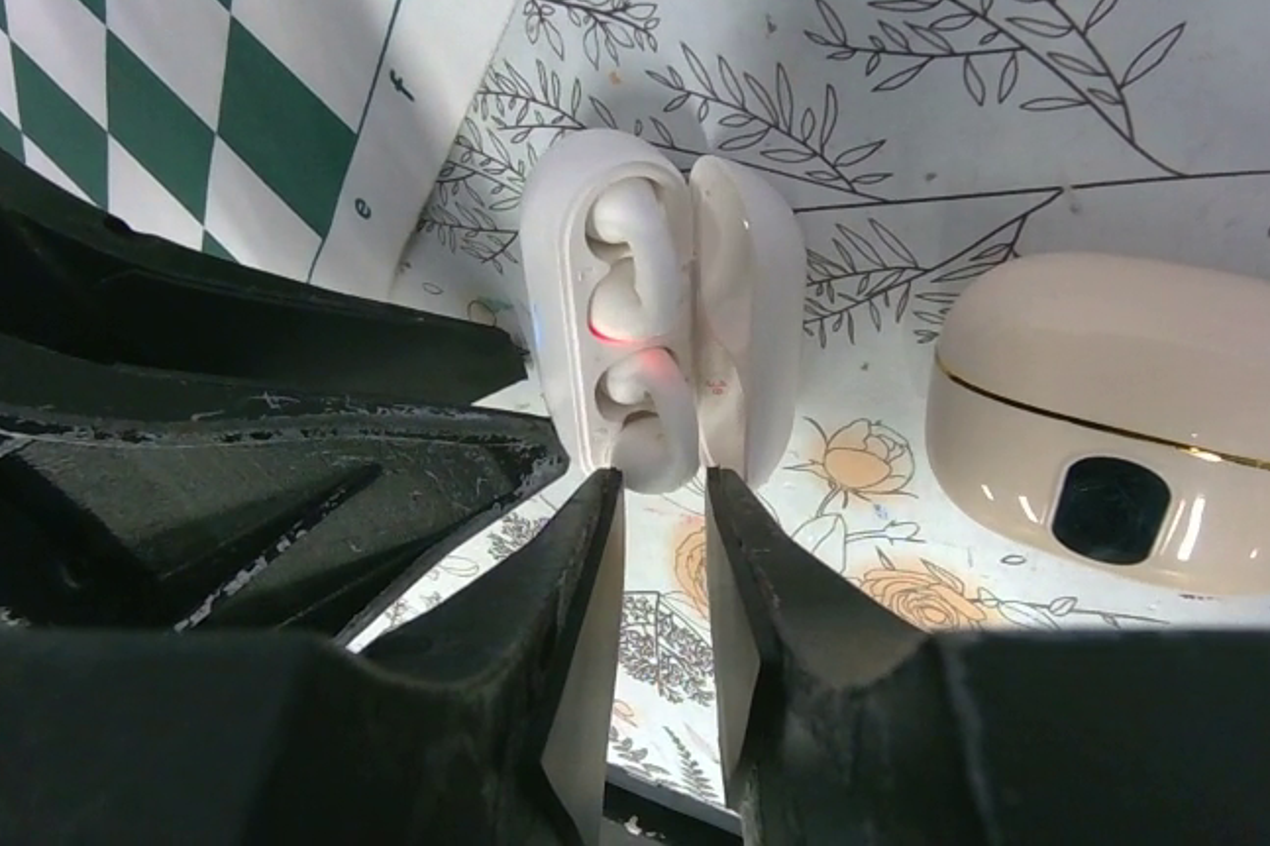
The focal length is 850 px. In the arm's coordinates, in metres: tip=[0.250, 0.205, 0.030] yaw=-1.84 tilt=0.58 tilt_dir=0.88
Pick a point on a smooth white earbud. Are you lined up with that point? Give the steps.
Smooth white earbud: pixel (656, 444)
Where the gripper would land: (663, 488)
Error right in the picture ≈ -0.002 m
Error up in the picture ≈ 0.010 m
Picture right, in the arm's axes = (cos(yaw), sin(yaw)) = (cos(-1.84), sin(-1.84)) = (-0.266, -0.964)
Picture up, in the arm's axes = (-sin(yaw), cos(yaw)) = (0.964, -0.266)
Move = error right × picture right + error up × picture up = -0.002 × (-0.266, -0.964) + 0.010 × (0.964, -0.266) = (0.010, -0.001) m
New position = tip + move = (0.250, 0.205) + (0.010, -0.001) = (0.260, 0.204) m
Length of the move = √(0.010² + (-0.001)²) = 0.010 m
Lined up (within 0.02 m)? 0.010 < 0.02, so yes
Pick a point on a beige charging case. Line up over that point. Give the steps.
Beige charging case: pixel (1170, 409)
Where the gripper would land: (663, 488)
Error right in the picture ≈ 0.067 m
Error up in the picture ≈ 0.042 m
Picture right, in the arm's axes = (cos(yaw), sin(yaw)) = (cos(-1.84), sin(-1.84)) = (-0.266, -0.964)
Picture up, in the arm's axes = (-sin(yaw), cos(yaw)) = (0.964, -0.266)
Move = error right × picture right + error up × picture up = 0.067 × (-0.266, -0.964) + 0.042 × (0.964, -0.266) = (0.023, -0.076) m
New position = tip + move = (0.250, 0.205) + (0.023, -0.076) = (0.273, 0.129) m
Length of the move = √(0.023² + (-0.076)²) = 0.079 m
Lined up before moving (within 0.02 m)? 0.079 ≥ 0.02, so no
